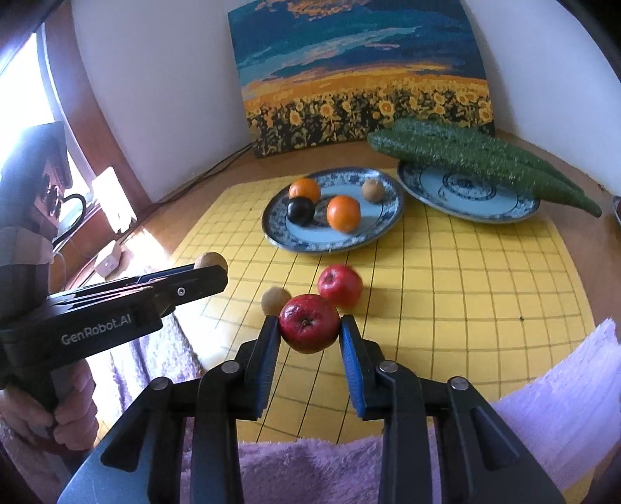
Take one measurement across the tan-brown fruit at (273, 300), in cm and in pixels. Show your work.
Real span: about 2.3 cm
Edge pixels: (264, 314), (283, 288)
Span in pixels = sqrt((283 - 264)^2 + (314 - 288)^2) = 32 px
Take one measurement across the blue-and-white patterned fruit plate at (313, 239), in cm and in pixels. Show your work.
Real span: about 14.5 cm
Edge pixels: (262, 227), (403, 195)
Span in pixels = sqrt((403 - 262)^2 + (227 - 195)^2) = 145 px
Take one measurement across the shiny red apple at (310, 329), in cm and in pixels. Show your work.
Real span: about 2.8 cm
Edge pixels: (304, 294), (315, 352)
Span in pixels = sqrt((315 - 304)^2 + (352 - 294)^2) = 59 px
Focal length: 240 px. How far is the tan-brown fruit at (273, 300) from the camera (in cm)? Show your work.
Depth = focal length * real span / span in pixels = 240 * 2.3 / 32 = 17.2 cm
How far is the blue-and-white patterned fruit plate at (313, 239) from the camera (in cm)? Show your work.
Depth = focal length * real span / span in pixels = 240 * 14.5 / 145 = 24.0 cm
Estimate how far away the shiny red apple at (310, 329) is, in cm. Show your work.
Depth = focal length * real span / span in pixels = 240 * 2.8 / 59 = 11.4 cm
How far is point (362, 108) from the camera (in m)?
0.361
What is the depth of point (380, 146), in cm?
25.2
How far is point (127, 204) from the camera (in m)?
0.420
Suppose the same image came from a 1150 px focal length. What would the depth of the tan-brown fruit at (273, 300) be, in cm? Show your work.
Depth = focal length * real span / span in pixels = 1150 * 2.3 / 32 = 82.7 cm
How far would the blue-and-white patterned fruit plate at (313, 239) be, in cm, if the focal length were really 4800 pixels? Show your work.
Depth = focal length * real span / span in pixels = 4800 * 14.5 / 145 = 480.0 cm
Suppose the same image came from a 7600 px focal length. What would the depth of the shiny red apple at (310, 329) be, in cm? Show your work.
Depth = focal length * real span / span in pixels = 7600 * 2.8 / 59 = 360.7 cm
